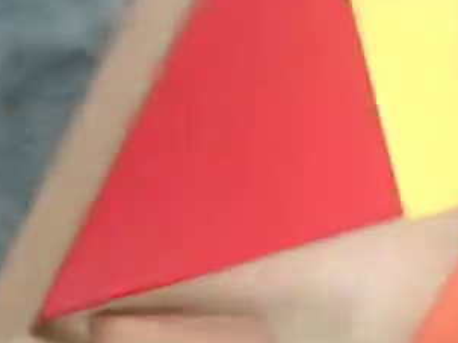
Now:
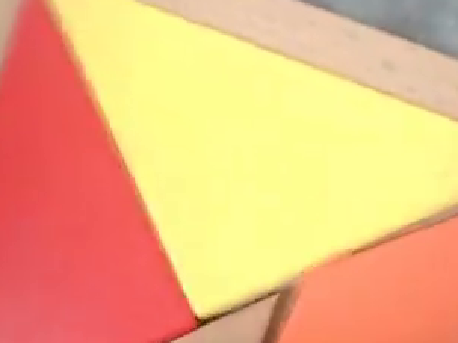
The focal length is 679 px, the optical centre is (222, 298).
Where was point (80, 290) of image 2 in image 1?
[282, 170]
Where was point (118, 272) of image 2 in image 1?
[324, 156]
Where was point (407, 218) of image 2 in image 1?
out of view
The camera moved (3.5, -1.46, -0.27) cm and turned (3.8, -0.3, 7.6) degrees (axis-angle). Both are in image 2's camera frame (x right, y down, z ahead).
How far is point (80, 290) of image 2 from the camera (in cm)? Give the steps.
Match in image 1: (282, 170)
Lens distortion: small
Corrected for the turn = (282, 170) rotated by (-3.8, 0.3, -7.6) degrees = (271, 209)
Disparity in x = 271 - 80 = 191 px
Pixels from centre = 271 - 222 = 49 px
Depth = (focal length * move right - pixels from centre * move ahead) / disparity = (679 * 3.5 - 49 * (-0.27)) / 191 = (2376.5 - (-13.23)) / 191 = 2389.73 / 191 = 12.5 cm
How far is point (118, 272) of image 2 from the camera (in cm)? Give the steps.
Match in image 1: (324, 156)
Lens distortion: small
Corrected for the turn = (324, 156) rotated by (-3.8, 0.3, -7.6) degrees = (310, 190)
Disparity in x = 310 - 118 = 192 px
Pixels from centre = 310 - 222 = 88 px
Depth = (focal length * move right - pixels from centre * move ahead) / disparity = (679 * 3.5 - 88 * (-0.27)) / 192 = (2376.5 - (-23.76)) / 192 = 2400.26 / 192 = 12.5 cm
